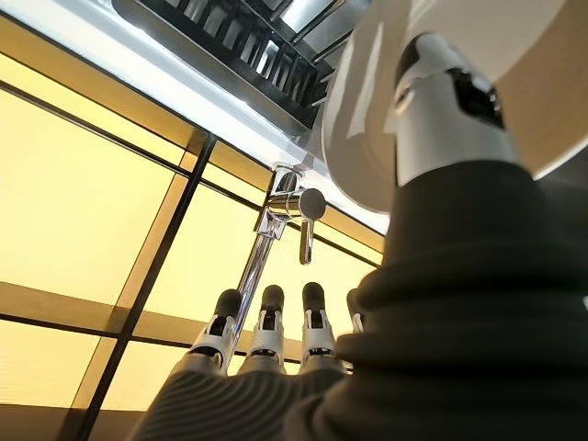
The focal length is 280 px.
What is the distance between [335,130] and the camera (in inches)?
9.37

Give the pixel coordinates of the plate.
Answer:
(364,119)
